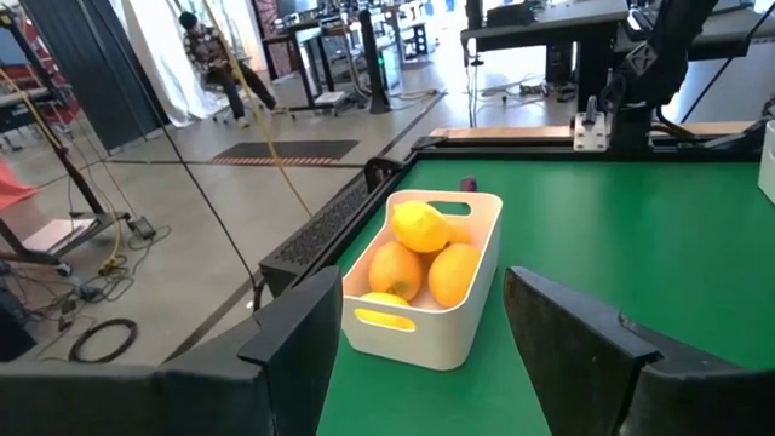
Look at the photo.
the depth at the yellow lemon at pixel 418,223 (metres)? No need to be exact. Close to 0.41 m.
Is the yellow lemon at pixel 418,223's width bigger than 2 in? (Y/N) Y
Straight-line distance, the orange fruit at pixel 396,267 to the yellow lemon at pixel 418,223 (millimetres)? About 50 mm.
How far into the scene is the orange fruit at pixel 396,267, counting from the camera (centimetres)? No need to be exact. Roughly 41 cm from the viewpoint.
